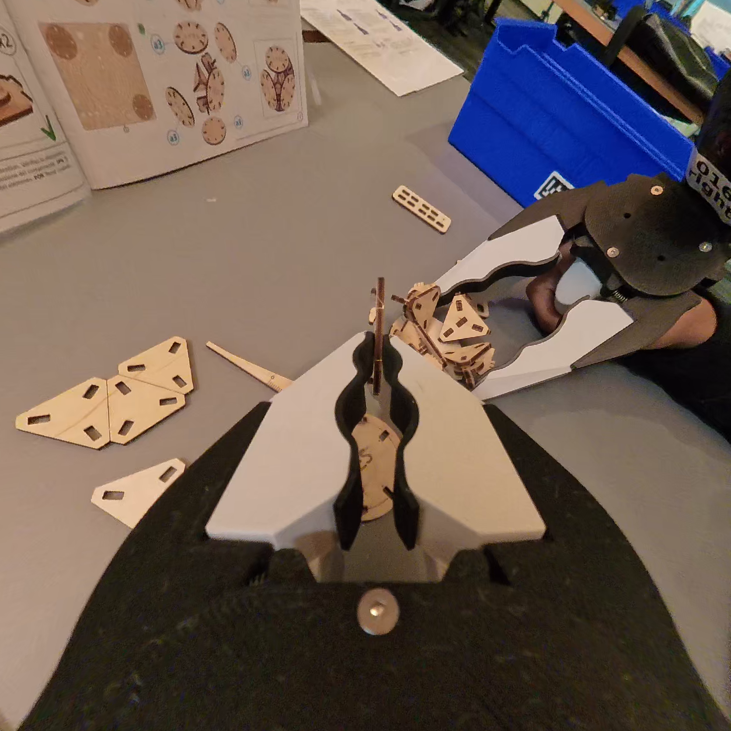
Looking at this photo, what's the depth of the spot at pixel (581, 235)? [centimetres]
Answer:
approximately 20.6 centimetres
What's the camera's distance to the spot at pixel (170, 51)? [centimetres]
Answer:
approximately 19.6 centimetres
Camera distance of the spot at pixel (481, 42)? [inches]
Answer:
approximately 130.5 inches
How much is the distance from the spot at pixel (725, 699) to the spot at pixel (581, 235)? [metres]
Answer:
approximately 0.271 metres
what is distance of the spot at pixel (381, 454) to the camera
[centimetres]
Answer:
approximately 17.7 centimetres
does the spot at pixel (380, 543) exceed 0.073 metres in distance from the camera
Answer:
yep
